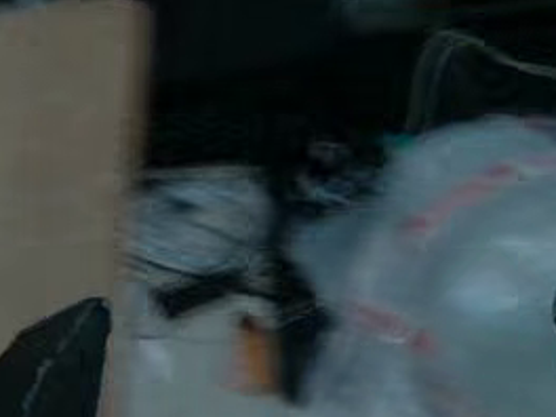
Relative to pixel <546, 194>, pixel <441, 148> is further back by 5.4 inches.
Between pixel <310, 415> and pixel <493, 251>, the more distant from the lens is pixel <310, 415>.
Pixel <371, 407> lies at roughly 39.6 inches from the camera.
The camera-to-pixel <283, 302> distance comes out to 45.2 inches.
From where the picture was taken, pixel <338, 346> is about 42.4 inches away.
